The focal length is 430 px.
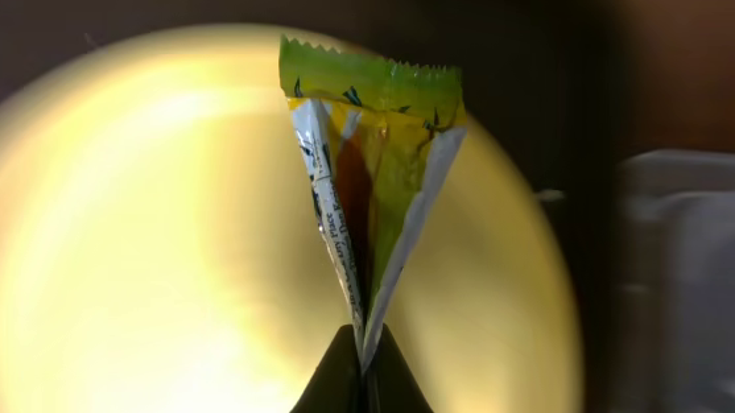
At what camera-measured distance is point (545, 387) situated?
13.4 centimetres

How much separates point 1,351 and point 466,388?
0.472 feet

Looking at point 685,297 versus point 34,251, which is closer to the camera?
point 34,251

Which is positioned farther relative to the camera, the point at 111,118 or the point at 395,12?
the point at 395,12

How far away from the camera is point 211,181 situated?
13.7 centimetres

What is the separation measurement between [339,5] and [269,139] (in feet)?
0.177

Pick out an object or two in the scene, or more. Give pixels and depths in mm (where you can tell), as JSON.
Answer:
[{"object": "snack wrapper", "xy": [368, 168], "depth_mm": 117}, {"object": "clear tub", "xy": [698, 273]}, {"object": "yellow plate", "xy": [137, 260], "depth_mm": 134}]

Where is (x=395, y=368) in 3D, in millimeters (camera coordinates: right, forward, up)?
(5, 77, -29)

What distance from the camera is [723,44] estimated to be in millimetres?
163

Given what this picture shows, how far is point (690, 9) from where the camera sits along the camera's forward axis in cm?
16.3

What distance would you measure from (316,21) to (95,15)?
7.4 cm

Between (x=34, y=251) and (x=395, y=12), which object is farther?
(x=395, y=12)

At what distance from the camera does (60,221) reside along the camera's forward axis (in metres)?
0.129

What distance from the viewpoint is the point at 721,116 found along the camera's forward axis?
15.9cm

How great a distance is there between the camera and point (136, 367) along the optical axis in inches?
5.20

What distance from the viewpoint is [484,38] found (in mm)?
152

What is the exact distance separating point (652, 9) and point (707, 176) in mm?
65

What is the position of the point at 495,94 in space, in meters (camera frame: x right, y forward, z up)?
(0.045, 0.151, 0.039)
